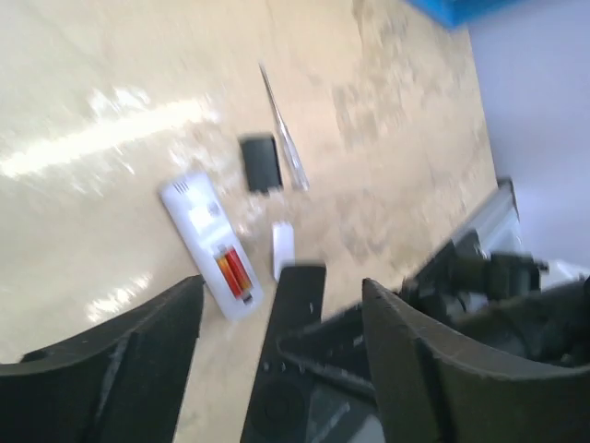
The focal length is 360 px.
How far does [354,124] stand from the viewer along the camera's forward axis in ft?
1.502

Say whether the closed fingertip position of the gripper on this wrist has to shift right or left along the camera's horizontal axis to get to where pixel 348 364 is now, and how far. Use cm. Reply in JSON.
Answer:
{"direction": "right", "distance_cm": 3.6}

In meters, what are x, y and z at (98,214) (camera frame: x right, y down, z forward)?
(-0.157, -0.008, 0.276)

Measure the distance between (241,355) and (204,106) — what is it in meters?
0.245

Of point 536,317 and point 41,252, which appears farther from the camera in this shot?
point 41,252

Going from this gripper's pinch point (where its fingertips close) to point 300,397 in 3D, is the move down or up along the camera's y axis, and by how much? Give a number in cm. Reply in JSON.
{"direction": "down", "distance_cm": 8.1}

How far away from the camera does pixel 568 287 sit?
0.725 ft

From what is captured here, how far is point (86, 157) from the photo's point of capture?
270mm

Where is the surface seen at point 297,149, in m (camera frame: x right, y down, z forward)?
(-0.004, -0.084, 0.400)

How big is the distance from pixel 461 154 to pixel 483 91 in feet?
0.534

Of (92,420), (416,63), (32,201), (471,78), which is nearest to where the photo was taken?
(92,420)

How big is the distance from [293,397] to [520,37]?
70.0 centimetres

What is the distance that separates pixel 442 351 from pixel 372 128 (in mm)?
439

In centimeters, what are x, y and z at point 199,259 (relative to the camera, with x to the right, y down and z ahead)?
(-9.0, 3.1, 31.8)

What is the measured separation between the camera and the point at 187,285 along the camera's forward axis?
0.128 m

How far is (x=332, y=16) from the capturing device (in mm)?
428

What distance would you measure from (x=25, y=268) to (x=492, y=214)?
73.9 cm

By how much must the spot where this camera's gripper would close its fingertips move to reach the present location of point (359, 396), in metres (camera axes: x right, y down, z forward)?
(0.042, 0.076, 0.061)

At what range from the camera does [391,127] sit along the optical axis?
506 millimetres

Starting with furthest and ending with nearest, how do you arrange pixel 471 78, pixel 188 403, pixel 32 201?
pixel 471 78, pixel 188 403, pixel 32 201

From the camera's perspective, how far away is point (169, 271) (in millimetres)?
313

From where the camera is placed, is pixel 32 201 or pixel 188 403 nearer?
pixel 32 201

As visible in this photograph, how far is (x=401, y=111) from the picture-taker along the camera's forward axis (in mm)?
519

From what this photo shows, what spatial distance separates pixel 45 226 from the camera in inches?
10.05

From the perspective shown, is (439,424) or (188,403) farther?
(188,403)

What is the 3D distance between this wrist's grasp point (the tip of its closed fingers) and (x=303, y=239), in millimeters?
262

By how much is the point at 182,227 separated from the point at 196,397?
16.1cm
